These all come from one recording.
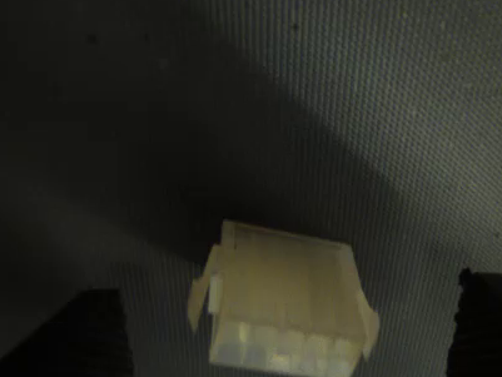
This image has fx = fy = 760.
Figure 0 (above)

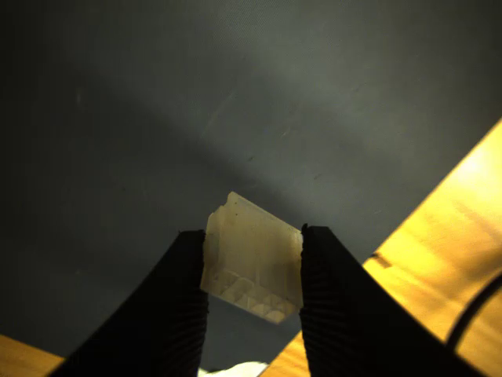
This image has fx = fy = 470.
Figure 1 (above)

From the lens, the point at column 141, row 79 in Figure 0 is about 16.1 centimetres away.
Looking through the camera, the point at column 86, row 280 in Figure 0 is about 18.8 centimetres away.
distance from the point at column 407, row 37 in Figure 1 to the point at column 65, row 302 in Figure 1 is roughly 21.2 centimetres
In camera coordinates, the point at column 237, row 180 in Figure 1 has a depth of 22.8 centimetres.
